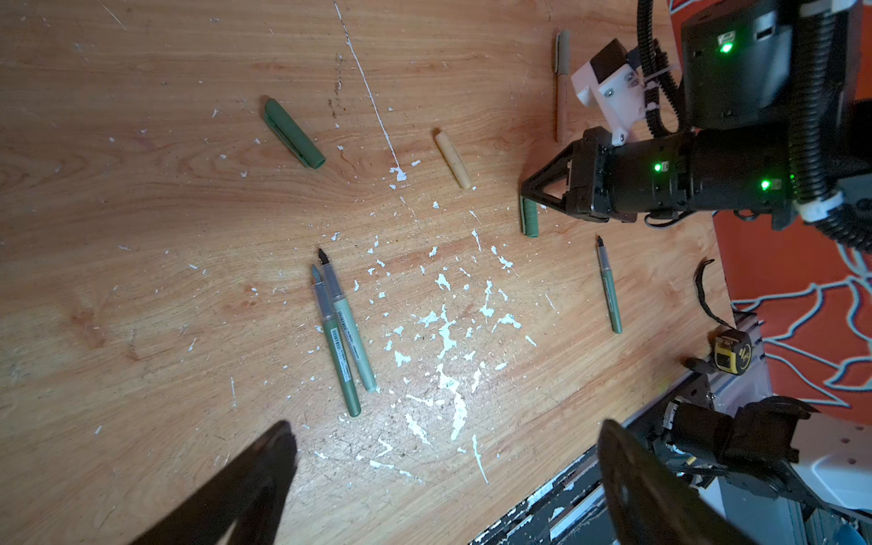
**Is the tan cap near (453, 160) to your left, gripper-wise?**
no

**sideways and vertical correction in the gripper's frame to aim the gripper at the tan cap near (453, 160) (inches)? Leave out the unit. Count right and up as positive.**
[0.5, 1.4]

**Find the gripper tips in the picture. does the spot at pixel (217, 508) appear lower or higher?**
lower

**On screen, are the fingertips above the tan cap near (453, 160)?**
no

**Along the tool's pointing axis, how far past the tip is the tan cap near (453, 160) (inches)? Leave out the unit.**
10.3

